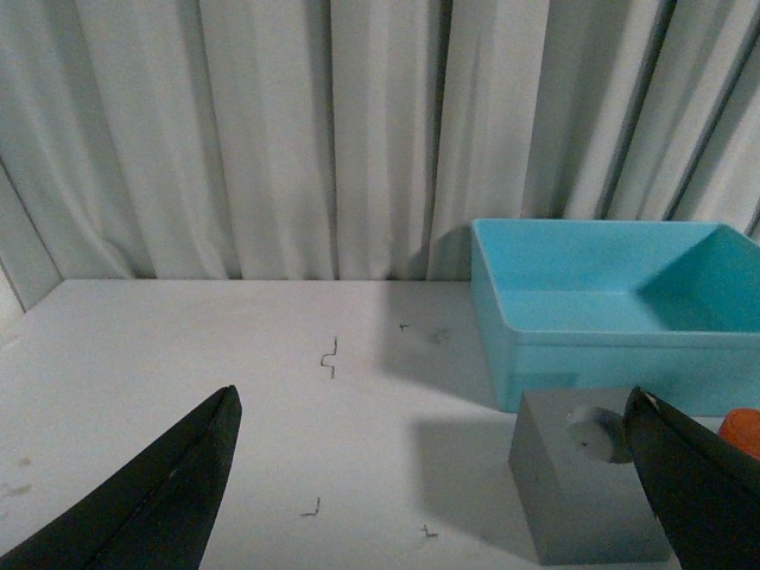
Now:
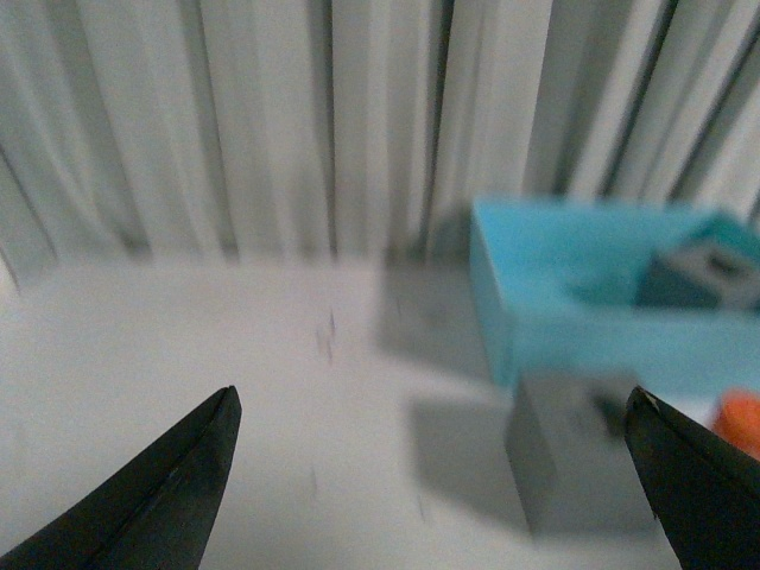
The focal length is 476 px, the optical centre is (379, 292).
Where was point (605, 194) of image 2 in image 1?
[605, 212]
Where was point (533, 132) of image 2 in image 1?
[533, 151]
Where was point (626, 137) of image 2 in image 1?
[625, 155]
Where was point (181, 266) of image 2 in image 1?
[182, 285]
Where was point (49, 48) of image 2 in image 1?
[55, 72]
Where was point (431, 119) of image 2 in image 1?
[431, 139]
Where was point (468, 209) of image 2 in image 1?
[468, 229]
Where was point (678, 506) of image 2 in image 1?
on the gripper
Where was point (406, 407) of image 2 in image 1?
[409, 428]
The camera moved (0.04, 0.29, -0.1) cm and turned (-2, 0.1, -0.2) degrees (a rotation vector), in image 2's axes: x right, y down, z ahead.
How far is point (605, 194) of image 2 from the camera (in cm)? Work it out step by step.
Same point in image 1: (605, 212)
Lens distortion: small
Corrected for the turn = (605, 212) rotated by (2, -0.1, 0.2) degrees = (606, 196)
Parallax in y = 196 - 194 = 2 px, too small to triangulate
Depth ≈ 60.3 cm
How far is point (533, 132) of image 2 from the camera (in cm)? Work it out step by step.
Same point in image 1: (533, 151)
Lens distortion: small
Corrected for the turn = (533, 151) rotated by (2, -0.1, 0.2) degrees = (534, 133)
Parallax in x = 534 - 533 = 1 px, too small to triangulate
Depth ≈ 55.8 cm
